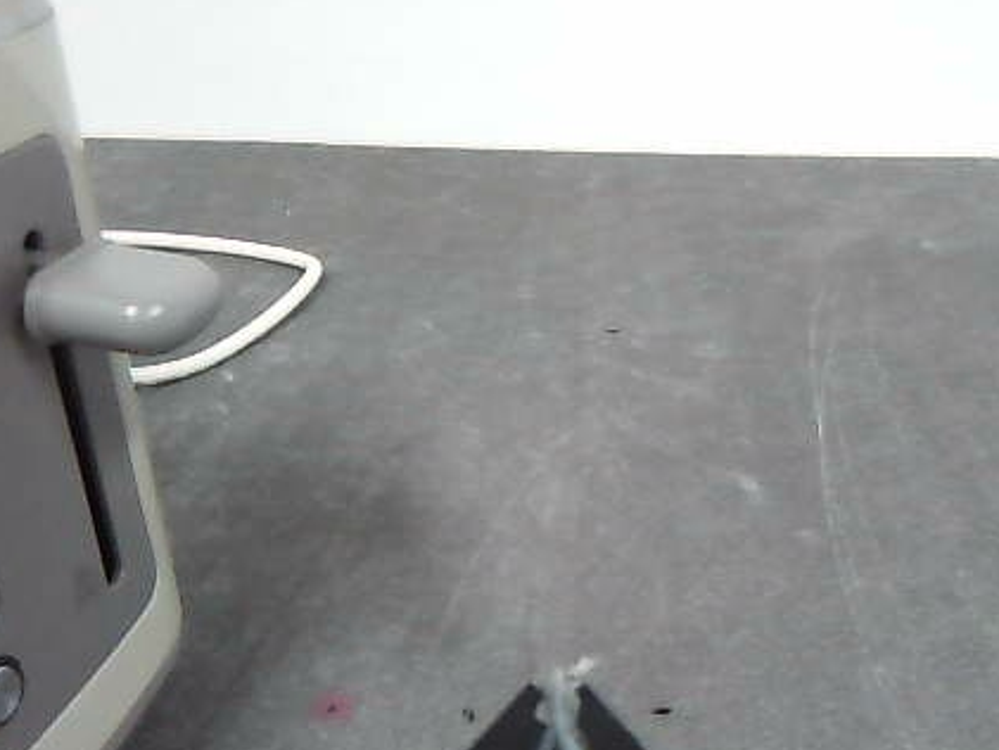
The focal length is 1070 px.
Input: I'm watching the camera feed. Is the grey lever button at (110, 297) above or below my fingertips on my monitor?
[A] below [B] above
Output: B
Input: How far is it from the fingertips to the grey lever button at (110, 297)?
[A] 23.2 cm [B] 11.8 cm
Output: B
